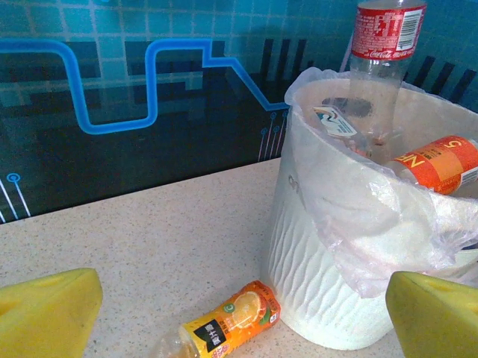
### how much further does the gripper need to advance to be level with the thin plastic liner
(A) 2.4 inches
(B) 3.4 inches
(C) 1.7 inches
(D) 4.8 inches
D

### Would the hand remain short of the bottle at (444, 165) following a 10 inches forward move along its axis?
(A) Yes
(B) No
B

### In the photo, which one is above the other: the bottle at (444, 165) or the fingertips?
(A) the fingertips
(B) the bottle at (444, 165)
B

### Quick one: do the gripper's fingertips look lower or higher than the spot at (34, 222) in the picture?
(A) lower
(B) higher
A

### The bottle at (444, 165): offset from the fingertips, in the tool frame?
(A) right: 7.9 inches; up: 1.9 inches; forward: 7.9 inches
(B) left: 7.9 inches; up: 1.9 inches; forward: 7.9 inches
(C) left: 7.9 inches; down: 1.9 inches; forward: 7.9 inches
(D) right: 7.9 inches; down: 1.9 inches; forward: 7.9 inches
D

